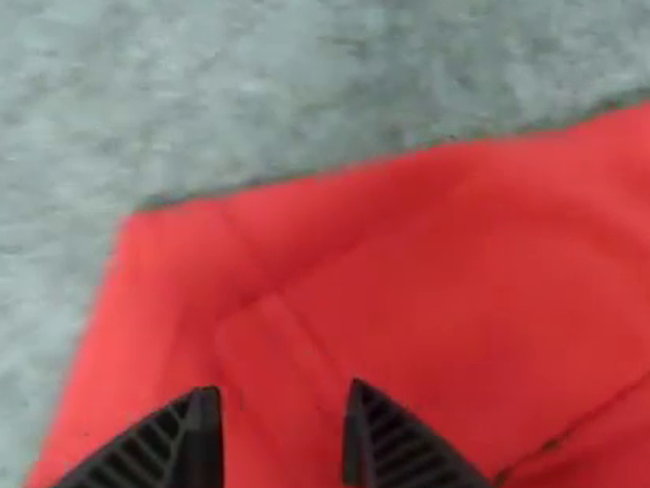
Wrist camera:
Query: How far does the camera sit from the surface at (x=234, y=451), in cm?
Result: 13.8 cm
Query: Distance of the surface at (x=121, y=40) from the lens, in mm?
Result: 171 mm
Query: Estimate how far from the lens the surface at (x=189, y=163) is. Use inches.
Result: 6.4 in
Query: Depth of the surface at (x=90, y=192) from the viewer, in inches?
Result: 6.5 in
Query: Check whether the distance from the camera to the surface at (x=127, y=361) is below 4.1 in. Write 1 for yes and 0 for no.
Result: 0
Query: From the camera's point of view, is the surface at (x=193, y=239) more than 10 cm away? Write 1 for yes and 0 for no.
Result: 1
